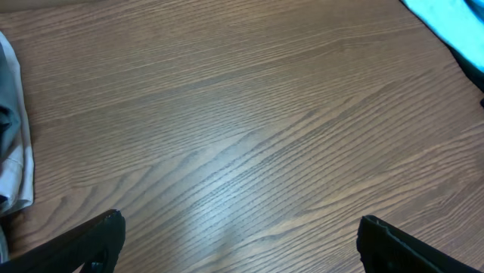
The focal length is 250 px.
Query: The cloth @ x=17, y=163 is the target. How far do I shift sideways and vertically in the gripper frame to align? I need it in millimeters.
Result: Shift 217 millimeters left and 54 millimeters down.
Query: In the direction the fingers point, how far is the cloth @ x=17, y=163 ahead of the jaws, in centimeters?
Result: 12.8 centimeters.
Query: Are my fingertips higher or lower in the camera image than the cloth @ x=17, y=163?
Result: The fingertips are lower in the camera image.
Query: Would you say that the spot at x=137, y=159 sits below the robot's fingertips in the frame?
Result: No.
